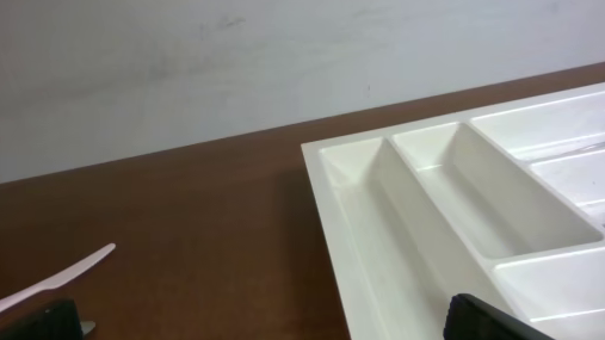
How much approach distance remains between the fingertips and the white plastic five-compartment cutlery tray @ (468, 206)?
Projected onto the approach axis, the distance from the fingertips to the white plastic five-compartment cutlery tray comes to 24.6 cm.
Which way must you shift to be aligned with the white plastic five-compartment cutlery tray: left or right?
Horizontally, the white plastic five-compartment cutlery tray is offset from the gripper to the right.
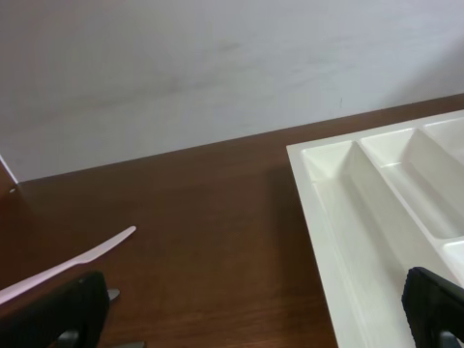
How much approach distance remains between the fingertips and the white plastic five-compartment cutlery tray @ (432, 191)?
Projected onto the approach axis, the distance from the fingertips to the white plastic five-compartment cutlery tray comes to 24.9 cm.
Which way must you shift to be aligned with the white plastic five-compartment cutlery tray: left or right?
Horizontally, the white plastic five-compartment cutlery tray is offset from the gripper to the right.
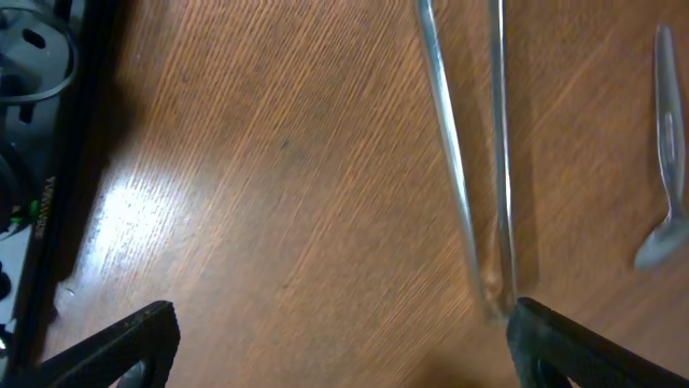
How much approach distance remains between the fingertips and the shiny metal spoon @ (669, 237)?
Projected onto the approach axis, the distance from the fingertips to the shiny metal spoon @ (669, 237) comes to 9.5 cm.
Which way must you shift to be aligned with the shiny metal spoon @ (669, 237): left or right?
Horizontally, the shiny metal spoon @ (669, 237) is offset from the gripper to the right.
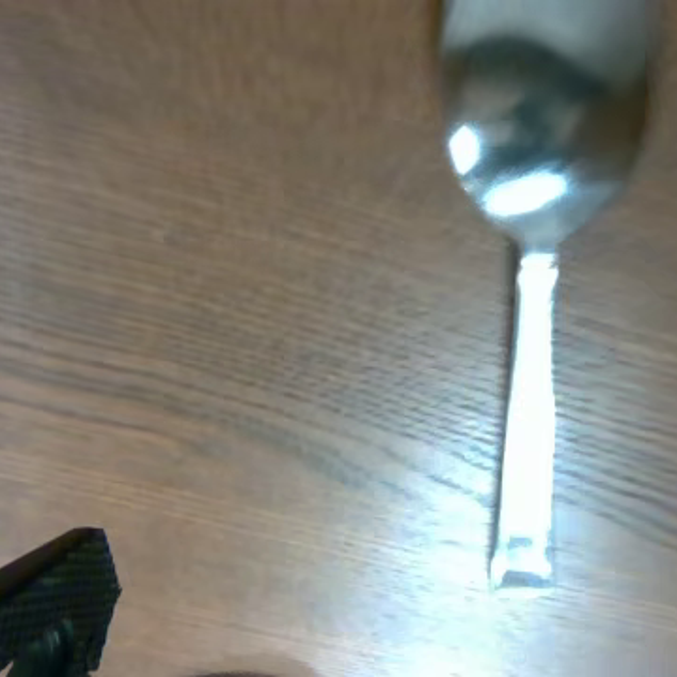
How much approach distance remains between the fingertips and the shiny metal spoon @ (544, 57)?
Projected onto the approach axis, the distance from the fingertips to the shiny metal spoon @ (544, 57) comes to 6.8 cm.
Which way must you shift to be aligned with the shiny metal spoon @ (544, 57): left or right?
Horizontally, the shiny metal spoon @ (544, 57) is offset from the gripper to the right.
